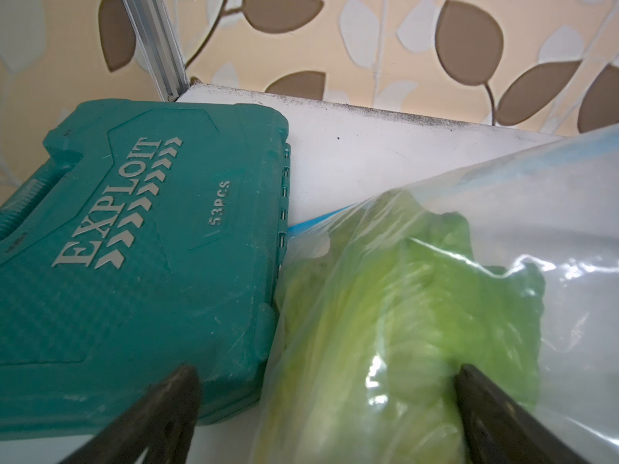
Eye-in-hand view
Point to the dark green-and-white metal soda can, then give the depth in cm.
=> I can't find the dark green-and-white metal soda can in this picture.
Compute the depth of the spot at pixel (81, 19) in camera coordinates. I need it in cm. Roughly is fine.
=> 30cm
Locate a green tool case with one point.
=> (117, 241)
